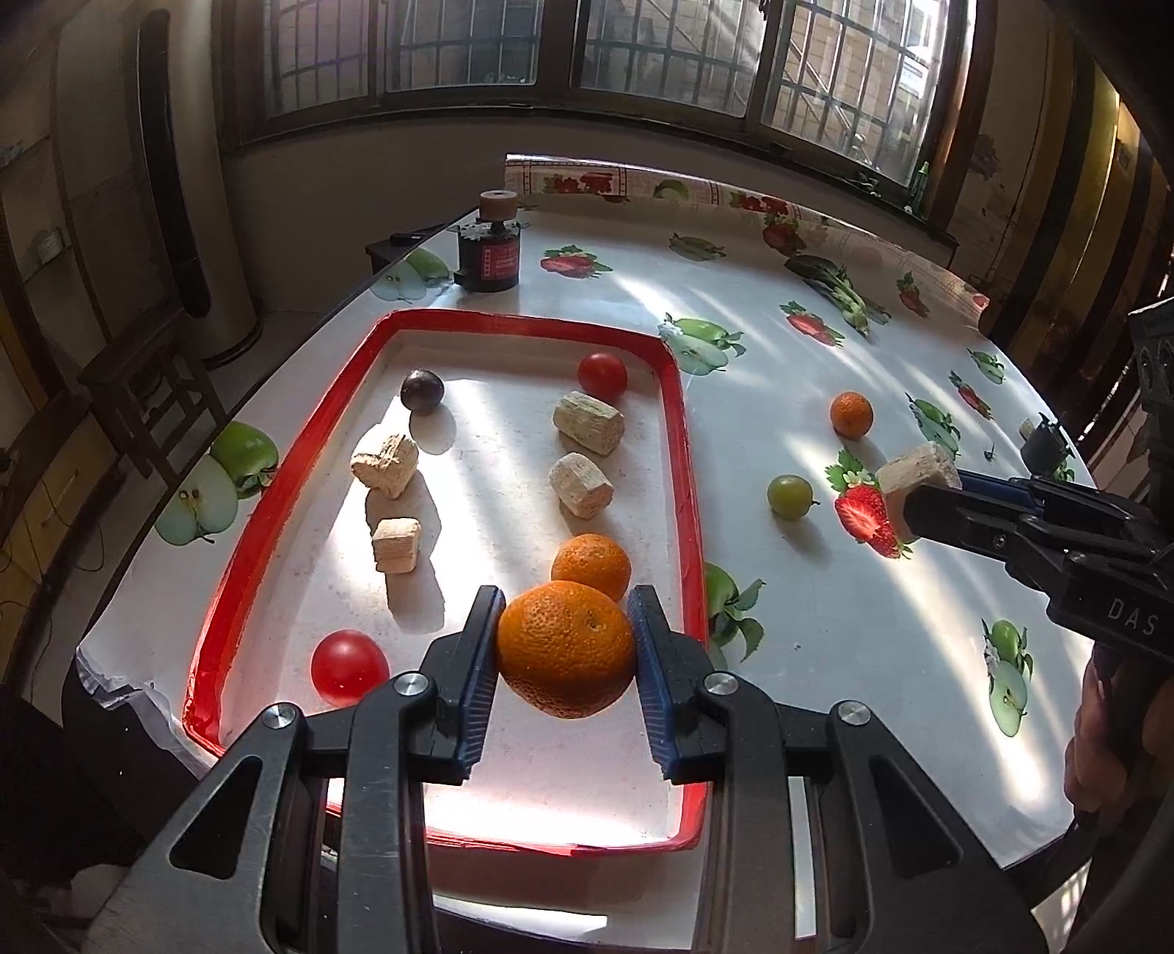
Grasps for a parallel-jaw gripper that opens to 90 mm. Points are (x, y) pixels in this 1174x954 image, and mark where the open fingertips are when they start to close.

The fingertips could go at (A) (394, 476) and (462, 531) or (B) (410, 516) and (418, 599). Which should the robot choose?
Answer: B

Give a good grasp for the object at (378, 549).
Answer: [[356, 575], [446, 539]]

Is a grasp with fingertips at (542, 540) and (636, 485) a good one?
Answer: Yes

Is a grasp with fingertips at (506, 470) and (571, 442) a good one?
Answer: No

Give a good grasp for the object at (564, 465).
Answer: [[511, 477], [649, 514]]

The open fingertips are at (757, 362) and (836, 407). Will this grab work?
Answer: No

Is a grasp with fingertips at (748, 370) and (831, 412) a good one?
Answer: No

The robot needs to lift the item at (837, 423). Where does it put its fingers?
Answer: [[806, 399], [883, 443]]

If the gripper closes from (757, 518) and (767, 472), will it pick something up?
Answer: No

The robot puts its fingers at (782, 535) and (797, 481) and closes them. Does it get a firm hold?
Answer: Yes

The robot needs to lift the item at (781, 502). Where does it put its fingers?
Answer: [[740, 493], [827, 512]]

